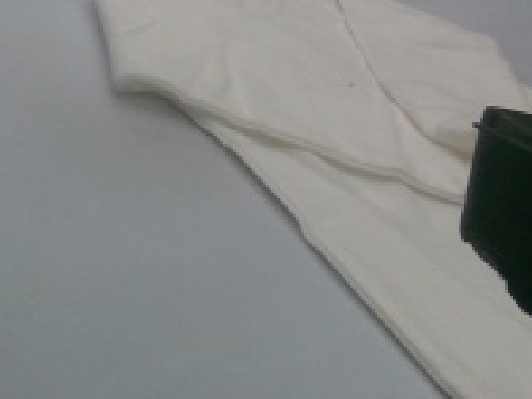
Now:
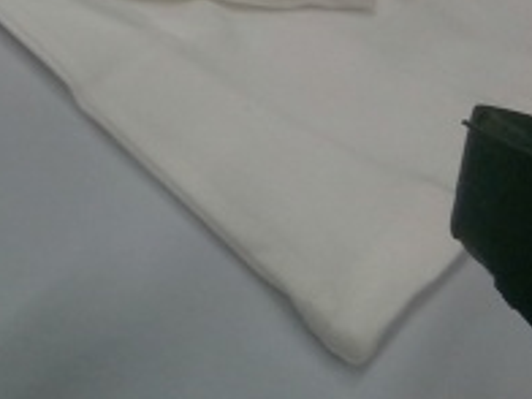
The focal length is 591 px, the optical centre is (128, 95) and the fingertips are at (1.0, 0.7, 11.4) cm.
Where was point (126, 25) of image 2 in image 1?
[340, 189]
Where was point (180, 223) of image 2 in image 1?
[376, 335]
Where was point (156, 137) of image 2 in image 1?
[363, 271]
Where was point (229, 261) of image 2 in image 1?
[418, 375]
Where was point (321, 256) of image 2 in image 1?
[497, 391]
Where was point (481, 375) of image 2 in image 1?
out of view
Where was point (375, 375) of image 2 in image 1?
out of view
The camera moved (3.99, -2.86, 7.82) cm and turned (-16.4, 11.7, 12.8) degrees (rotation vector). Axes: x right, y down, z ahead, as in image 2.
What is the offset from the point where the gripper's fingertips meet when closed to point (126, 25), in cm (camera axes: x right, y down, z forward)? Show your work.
In image 1: (340, 189)
Lens distortion: small
Corrected for the turn = (340, 189) rotated by (16.4, -11.7, -12.8) degrees = (209, -15)
Parallax in x = 209 − 126 = 83 px
Pixels from centre = 209 − 128 = 81 px
Depth = (focal length × move right − pixels from centre × move ahead) ÷ parallax = (591 × 3.99 − 81 × 7.82) ÷ 83 = (2358.09 − 633.42) ÷ 83 = 1724.67 ÷ 83 = 20.8 cm
Right of the camera = (x − centre x) × depth ÷ focal length = (126 − 128) × 20.8 ÷ 591 = -0.1 cm
Down from the camera = (y − centre y) × depth ÷ focal length = (25 − 95) × 20.8 ÷ 591 = -2.5 cm
Offset = (right, down, depth) − fingertips = (-0.1, -2.5, 20.8) − (1.0, 0.7, 11.4) = (-1.1, -3.2, 9.4) cm
Would closing now pinch that exact spot? no
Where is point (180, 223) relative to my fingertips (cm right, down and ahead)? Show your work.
In image 1: (376, 335)
Lens distortion: small
Corrected for the turn = (376, 335) rotated by (16.4, -11.7, -12.8) degrees = (257, 106)
Parallax in y = 106 − 223 = -117 px
Pixels from centre = 106 − 95 = 11 px
Depth = (focal length × move down − pixels from centre × move ahead) ÷ parallax = (591 × (-2.86) − 11 × 7.82) ÷ (-117) = (-1690.26 − 86.02) ÷ (-117) = -1776.28 ÷ (-117) = 15.2 cm
Right of the camera = (x − centre x) × depth ÷ focal length = (180 − 128) × 15.2 ÷ 591 = 1.3 cm
Down from the camera = (y − centre y) × depth ÷ focal length = (223 − 95) × 15.2 ÷ 591 = 3.3 cm
Offset = (right, down, depth) − fingertips = (1.3, 3.3, 15.2) − (1.0, 0.7, 11.4) = (0.3, 2.6, 3.8) cm
Would closing now pinch that exact spot? no
